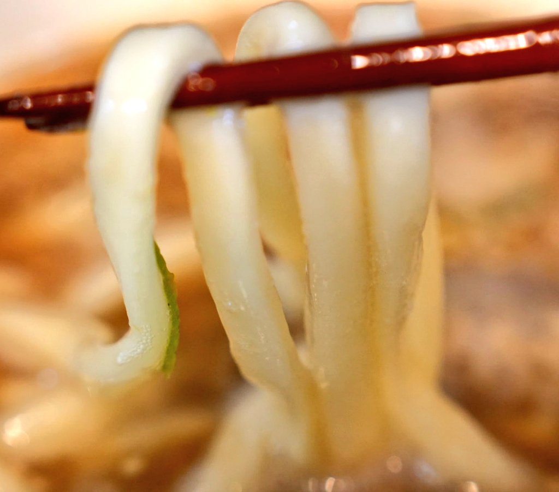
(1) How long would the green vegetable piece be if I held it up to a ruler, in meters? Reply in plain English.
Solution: Somewhere around 0.013 meters.
